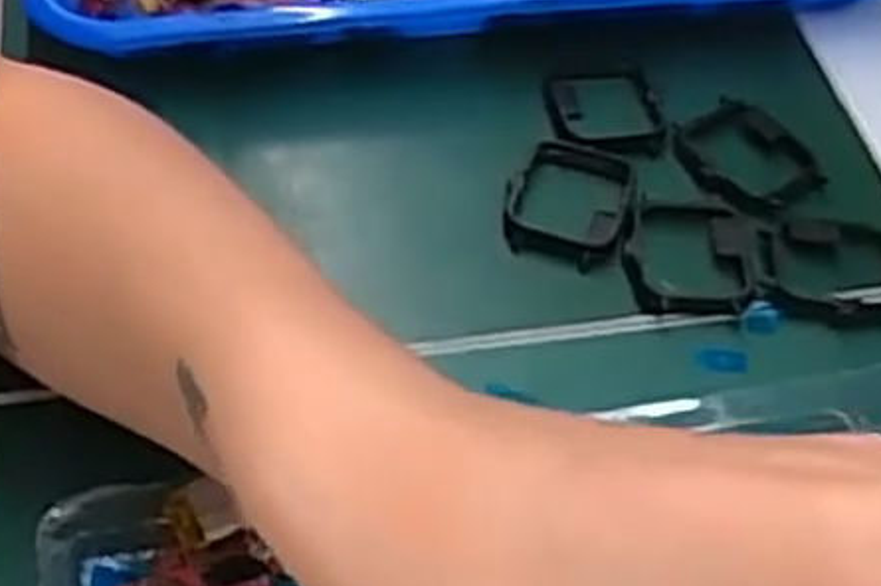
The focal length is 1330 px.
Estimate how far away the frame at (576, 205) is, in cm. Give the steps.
Opposite edges: (506, 187), (630, 221)
Physical size: about 4.1 cm
Apparent size = sqrt((630 - 506)^2 + (221 - 187)^2) = 129 px
Depth = focal length * physical size / apparent size = 1330 * 4.1 / 129 = 42.3 cm
